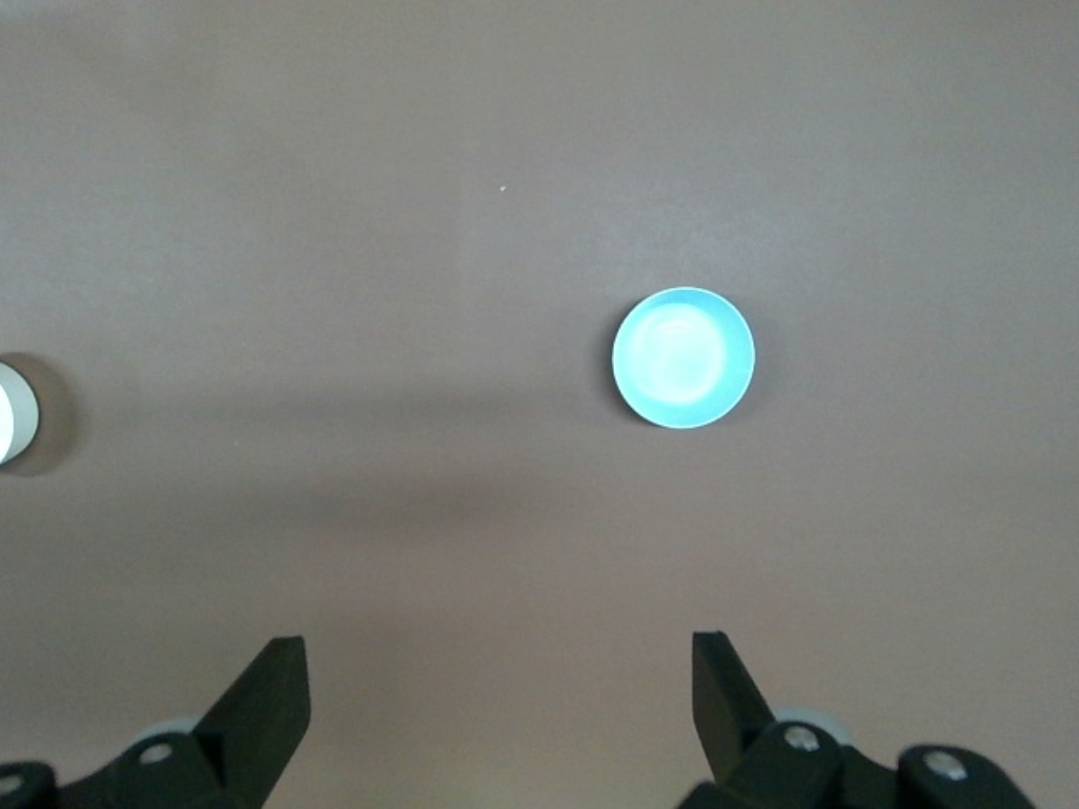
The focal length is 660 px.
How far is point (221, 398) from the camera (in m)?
0.614
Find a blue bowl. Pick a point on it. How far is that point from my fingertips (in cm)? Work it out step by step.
Where the fingertips would meet: at (500, 644), depth ≈ 16.4 cm
Blue bowl: at (681, 358), depth ≈ 58.8 cm
Forward = object depth - fingertip depth = 58.8 - 16.4 = 42.4 cm
Right of the fingertips ≈ 13.5 cm
Down from the fingertips ≈ -10.4 cm
Distance = √(forward² + right² + down²) = √(42.4² + 13.5² + (-10.4)²) = 45.7 cm
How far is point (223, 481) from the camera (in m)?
0.627
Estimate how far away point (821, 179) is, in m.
0.567
